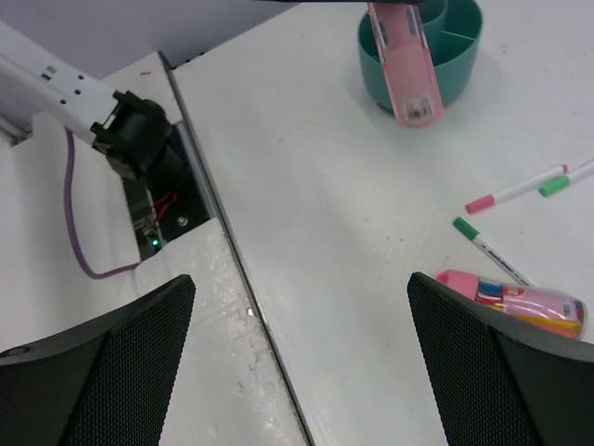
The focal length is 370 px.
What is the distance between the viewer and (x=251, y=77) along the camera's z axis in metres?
0.607

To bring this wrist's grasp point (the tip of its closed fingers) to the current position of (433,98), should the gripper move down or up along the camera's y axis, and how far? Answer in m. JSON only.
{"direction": "up", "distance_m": 0.092}

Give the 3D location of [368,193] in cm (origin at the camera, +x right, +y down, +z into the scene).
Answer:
(8.3, -4.5, 47.2)

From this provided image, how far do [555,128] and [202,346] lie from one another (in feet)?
1.670

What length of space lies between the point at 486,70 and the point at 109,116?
1.626ft

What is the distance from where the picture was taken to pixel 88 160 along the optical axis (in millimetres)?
606

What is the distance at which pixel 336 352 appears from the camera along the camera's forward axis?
403mm

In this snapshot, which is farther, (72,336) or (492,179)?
(492,179)

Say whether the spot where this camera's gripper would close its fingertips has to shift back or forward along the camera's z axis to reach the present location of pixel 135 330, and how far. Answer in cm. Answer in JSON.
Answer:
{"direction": "back", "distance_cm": 5.3}

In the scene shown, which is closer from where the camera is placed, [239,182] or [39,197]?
[239,182]

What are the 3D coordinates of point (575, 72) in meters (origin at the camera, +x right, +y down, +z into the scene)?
(0.358, -0.206, 0.475)

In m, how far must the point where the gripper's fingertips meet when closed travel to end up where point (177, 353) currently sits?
0.055

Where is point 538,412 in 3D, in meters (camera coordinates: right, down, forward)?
(0.043, 0.034, 0.067)

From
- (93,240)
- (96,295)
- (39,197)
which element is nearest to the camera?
(96,295)

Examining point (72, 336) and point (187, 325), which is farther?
point (187, 325)

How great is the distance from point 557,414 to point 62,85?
18.64 inches

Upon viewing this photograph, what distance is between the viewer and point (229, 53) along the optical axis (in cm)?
64.5

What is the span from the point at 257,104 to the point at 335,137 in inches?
5.86

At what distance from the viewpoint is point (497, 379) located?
0.264 feet

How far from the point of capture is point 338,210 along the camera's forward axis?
0.473 m

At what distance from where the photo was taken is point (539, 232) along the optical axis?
1.329 feet

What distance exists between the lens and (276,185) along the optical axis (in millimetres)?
510

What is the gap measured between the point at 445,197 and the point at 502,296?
143 millimetres

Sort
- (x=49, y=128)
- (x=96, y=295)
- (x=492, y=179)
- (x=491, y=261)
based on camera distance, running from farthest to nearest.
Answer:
(x=49, y=128), (x=96, y=295), (x=492, y=179), (x=491, y=261)

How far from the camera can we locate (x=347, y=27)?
604 millimetres

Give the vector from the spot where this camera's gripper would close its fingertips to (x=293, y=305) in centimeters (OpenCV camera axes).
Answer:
(-1.1, 7.3, 28.6)

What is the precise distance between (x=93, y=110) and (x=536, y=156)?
51.9cm
